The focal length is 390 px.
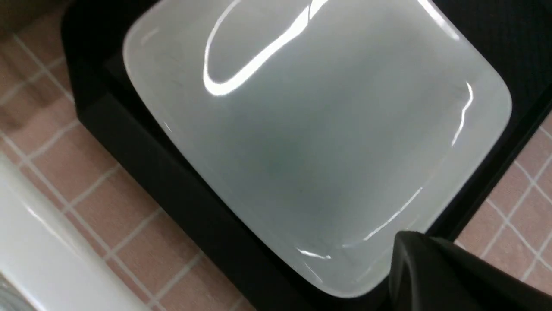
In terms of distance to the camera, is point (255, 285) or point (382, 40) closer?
point (255, 285)

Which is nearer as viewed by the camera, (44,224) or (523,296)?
(523,296)

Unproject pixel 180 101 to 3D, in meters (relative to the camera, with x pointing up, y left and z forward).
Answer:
(0.041, 0.068, 0.273)

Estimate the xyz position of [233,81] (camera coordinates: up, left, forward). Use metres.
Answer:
(0.059, 0.033, 0.289)

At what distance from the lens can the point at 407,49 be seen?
0.333m

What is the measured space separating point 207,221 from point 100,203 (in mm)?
69

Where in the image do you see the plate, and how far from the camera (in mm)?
(310, 142), 296 mm

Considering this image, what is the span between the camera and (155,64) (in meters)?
0.272

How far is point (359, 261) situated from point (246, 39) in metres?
0.184

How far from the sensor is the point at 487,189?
1.082ft

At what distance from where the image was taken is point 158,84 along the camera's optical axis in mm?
270

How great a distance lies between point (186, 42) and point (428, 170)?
8.26 inches

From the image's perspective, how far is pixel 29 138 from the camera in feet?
0.818

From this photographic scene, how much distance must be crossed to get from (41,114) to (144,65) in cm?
7.2

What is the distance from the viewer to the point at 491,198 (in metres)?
0.335

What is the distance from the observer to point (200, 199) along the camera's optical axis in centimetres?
25.9

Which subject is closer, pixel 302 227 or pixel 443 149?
pixel 302 227

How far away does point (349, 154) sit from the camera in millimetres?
301
